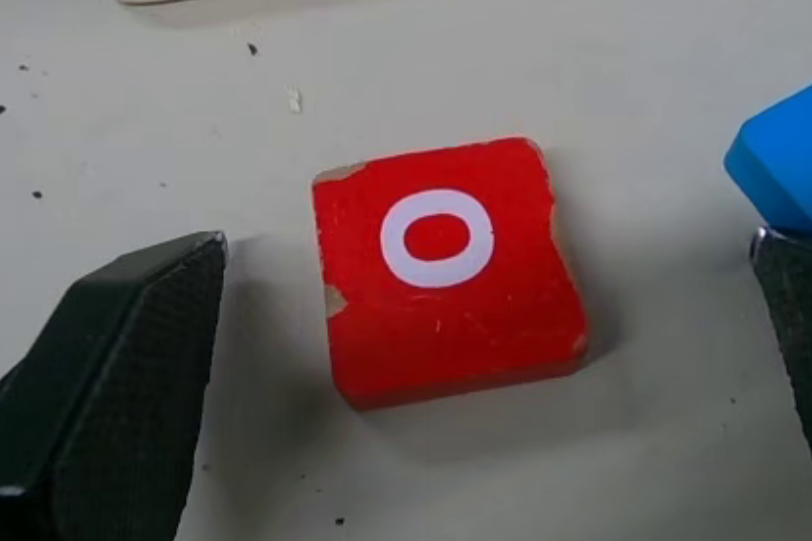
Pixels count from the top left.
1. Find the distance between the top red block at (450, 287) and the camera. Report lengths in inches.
4in
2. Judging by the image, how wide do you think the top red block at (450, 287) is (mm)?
31mm
